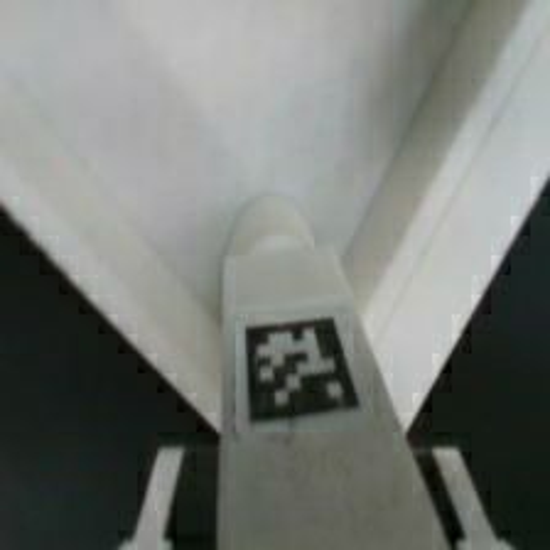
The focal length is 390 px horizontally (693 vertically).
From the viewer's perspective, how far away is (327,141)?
0.13 meters

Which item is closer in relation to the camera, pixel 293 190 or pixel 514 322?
pixel 293 190

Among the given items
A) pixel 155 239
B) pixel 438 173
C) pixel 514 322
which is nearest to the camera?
pixel 438 173

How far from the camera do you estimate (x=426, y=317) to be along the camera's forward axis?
4.66 inches

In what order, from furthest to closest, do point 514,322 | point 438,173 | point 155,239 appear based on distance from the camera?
1. point 514,322
2. point 155,239
3. point 438,173

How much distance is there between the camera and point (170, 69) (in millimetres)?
122

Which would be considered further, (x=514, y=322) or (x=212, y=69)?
(x=514, y=322)

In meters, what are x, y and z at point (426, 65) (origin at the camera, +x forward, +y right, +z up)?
(0.131, 0.049, 0.039)

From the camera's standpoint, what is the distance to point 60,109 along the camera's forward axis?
0.12 meters

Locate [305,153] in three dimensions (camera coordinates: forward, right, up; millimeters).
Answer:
(132, 9, 23)

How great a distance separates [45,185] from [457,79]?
120 mm

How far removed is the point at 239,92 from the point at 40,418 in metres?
0.10

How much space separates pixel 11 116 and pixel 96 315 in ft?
0.14

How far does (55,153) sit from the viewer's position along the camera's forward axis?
0.12m

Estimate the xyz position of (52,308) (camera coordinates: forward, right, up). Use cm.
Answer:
(13.3, -7.7, -0.7)

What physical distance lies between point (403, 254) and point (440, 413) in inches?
2.54

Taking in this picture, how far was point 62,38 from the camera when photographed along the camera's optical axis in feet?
0.39

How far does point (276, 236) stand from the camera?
0.11 meters

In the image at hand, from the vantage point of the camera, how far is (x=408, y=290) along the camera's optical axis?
0.384ft

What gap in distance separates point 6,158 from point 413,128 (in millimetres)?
120

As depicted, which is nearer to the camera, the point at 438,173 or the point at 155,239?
the point at 438,173

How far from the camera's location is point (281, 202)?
131mm
